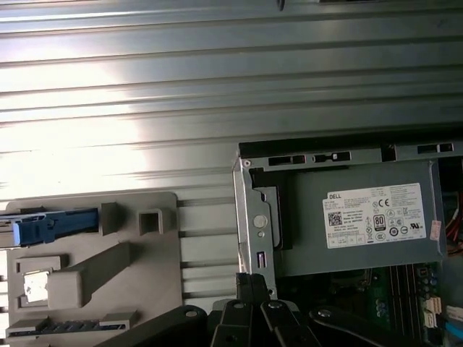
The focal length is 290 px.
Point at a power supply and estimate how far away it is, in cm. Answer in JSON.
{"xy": [362, 225], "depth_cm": 21.7}
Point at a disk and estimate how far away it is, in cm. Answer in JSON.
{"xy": [53, 226], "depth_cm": 24.6}
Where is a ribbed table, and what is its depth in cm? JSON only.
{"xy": [218, 87], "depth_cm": 38.1}
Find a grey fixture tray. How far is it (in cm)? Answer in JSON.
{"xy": [108, 290], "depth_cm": 36.2}
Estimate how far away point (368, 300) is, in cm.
35.4
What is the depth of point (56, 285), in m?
0.223
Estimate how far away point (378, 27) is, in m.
0.389
